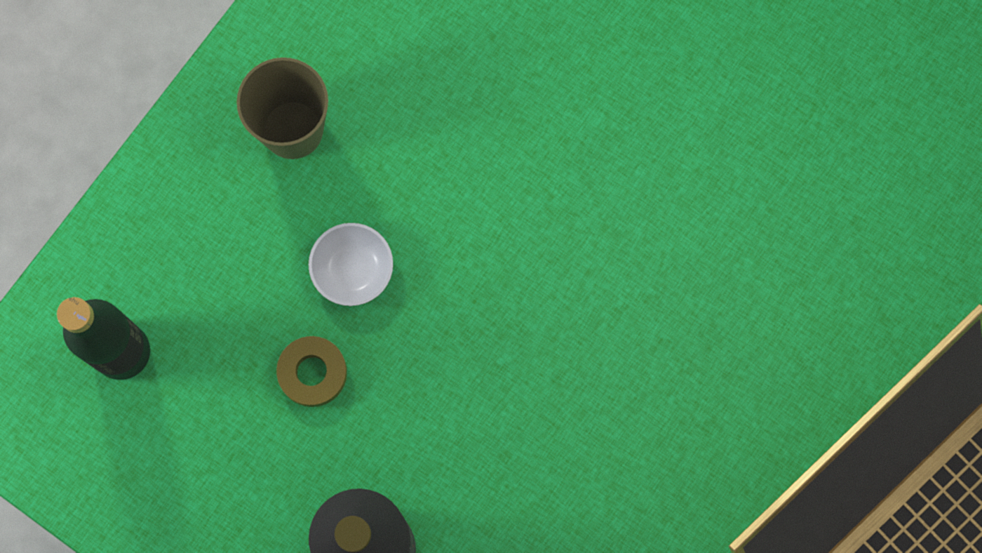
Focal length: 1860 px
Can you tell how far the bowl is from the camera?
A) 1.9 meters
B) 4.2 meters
A)
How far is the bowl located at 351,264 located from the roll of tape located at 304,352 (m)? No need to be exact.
0.1 meters
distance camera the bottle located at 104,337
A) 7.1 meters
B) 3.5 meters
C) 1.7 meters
C)
